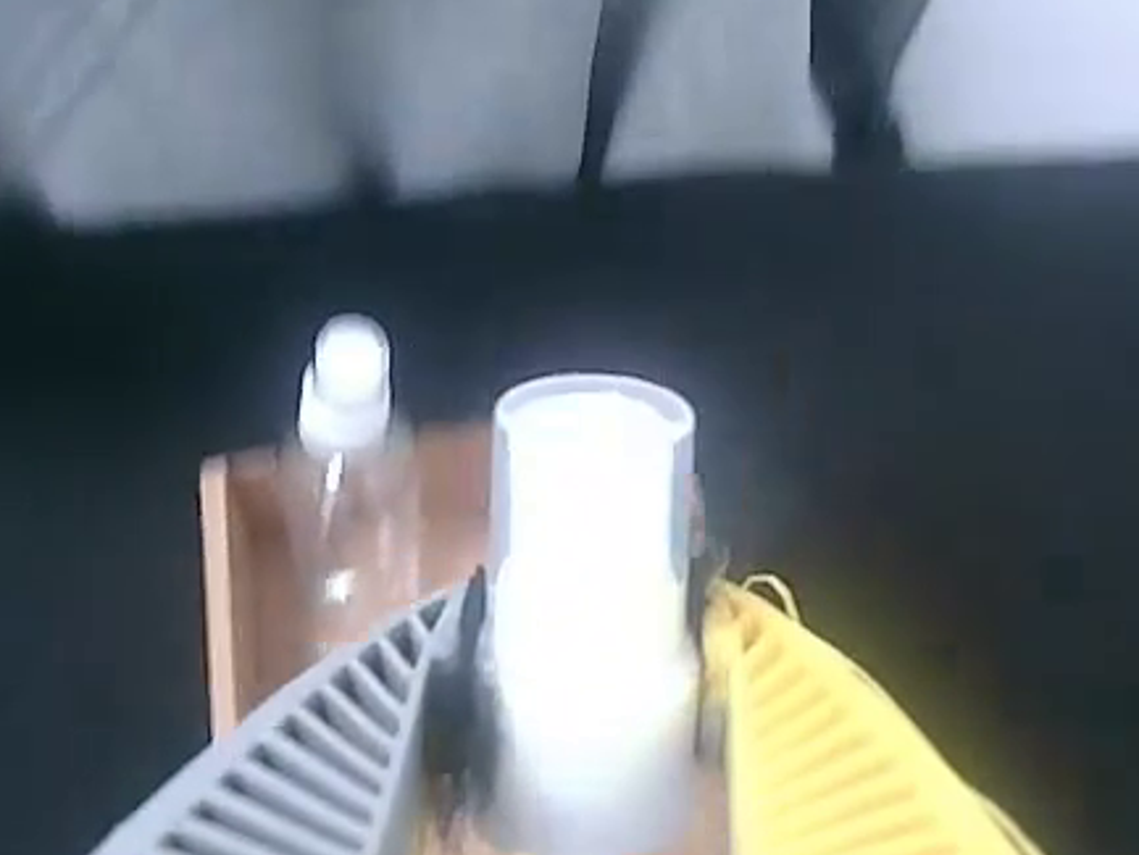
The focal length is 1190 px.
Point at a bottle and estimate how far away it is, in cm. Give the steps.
Pixel: (351, 482)
Edge pixels: (284, 495), (414, 474)
Size in the image = sqrt((414 - 284)^2 + (495 - 474)^2) = 132 px
Actual size: about 4.5 cm
Distance = focal length * actual size / size in the image = 1190 * 4.5 / 132 = 40.6 cm
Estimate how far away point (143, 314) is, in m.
0.48
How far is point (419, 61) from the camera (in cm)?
53.9
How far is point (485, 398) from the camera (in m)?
0.48
